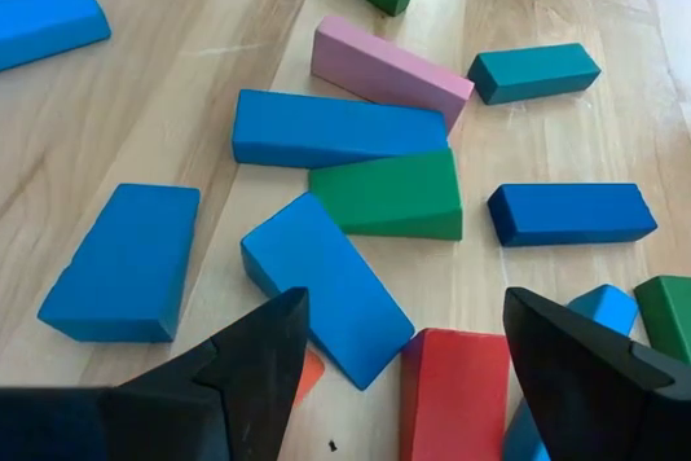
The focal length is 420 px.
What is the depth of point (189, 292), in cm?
14.5
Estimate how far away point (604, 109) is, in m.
0.24
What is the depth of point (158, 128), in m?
0.17
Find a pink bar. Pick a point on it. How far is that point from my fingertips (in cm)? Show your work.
Where the fingertips would meet: at (408, 301), depth ≈ 10.9 cm
Pink bar: at (390, 71), depth ≈ 18.5 cm
Forward = object depth - fingertip depth = 18.5 - 10.9 = 7.6 cm
Right of the fingertips ≈ -0.1 cm
Down from the fingertips ≈ -8.8 cm
Straight-line distance = sqrt(forward^2 + right^2 + down^2) = sqrt(7.6^2 + (-0.1)^2 + (-8.8)^2) = 11.6 cm
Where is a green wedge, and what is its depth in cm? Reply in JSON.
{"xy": [391, 196], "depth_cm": 16.3}
